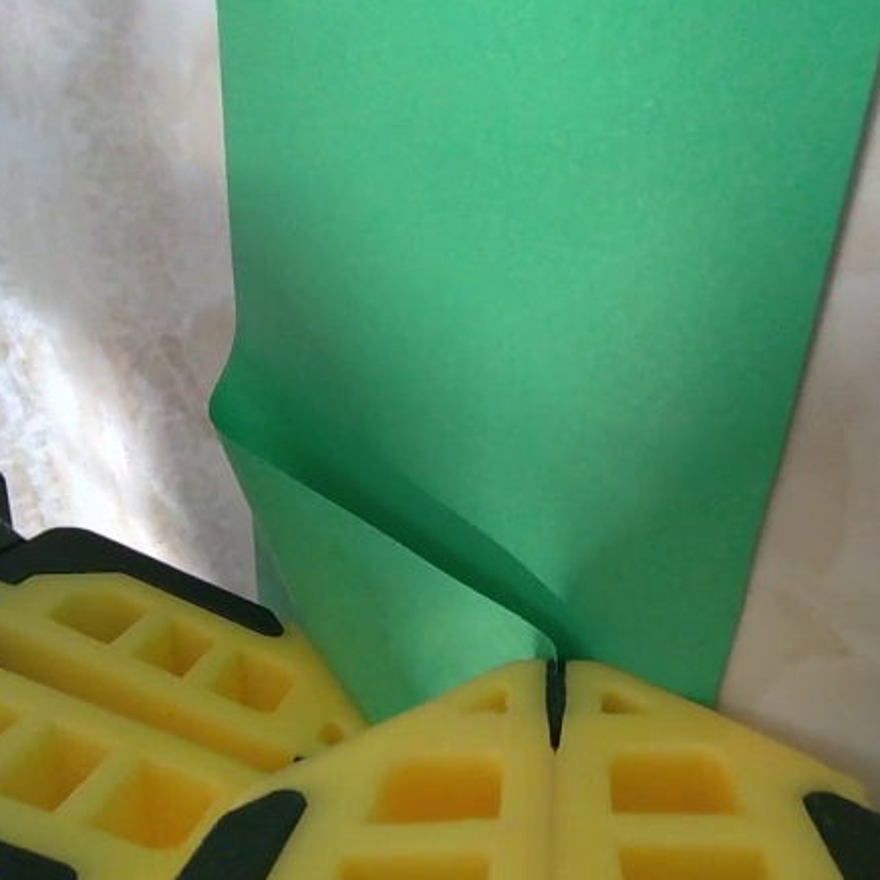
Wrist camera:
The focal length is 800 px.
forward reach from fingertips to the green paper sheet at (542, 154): 1.2cm
